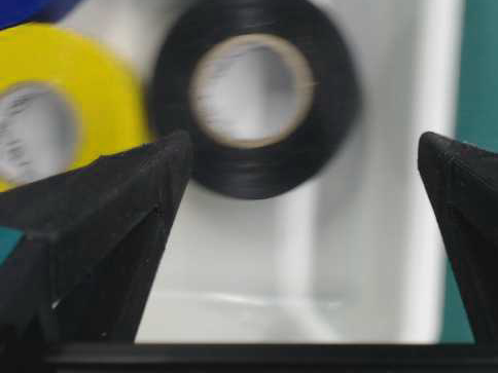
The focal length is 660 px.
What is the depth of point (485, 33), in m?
0.221
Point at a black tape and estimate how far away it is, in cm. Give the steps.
Position in the image: (329, 89)
Opposite edges: (180, 16), (327, 164)
Size in the image = sqrt((327 - 180)^2 + (164 - 16)^2) = 209 px
Real size ≈ 6.6 cm
Distance = focal length * real size / size in the image = 660 * 6.6 / 209 = 20.8 cm
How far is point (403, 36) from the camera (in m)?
0.216
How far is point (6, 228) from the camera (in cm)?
9.4
